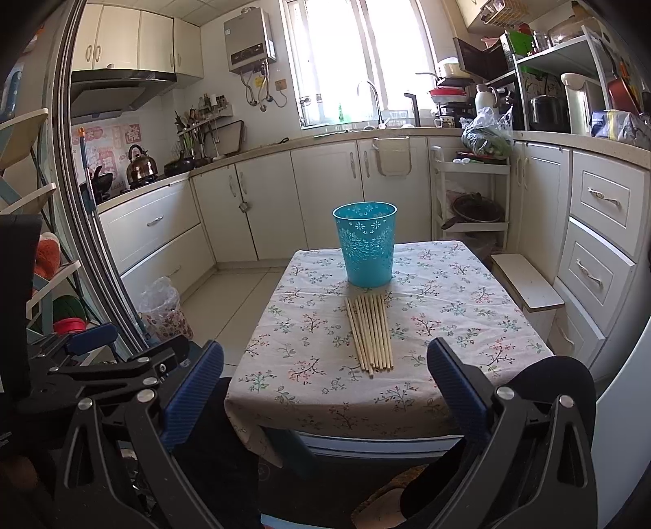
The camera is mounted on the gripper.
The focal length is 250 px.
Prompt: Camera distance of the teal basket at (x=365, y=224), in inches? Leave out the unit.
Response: 17.9

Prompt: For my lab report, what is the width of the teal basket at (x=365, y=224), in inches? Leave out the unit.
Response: 4.2

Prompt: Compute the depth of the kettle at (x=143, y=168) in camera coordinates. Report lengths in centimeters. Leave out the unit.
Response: 124.1

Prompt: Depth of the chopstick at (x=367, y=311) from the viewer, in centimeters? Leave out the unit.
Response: 46.1

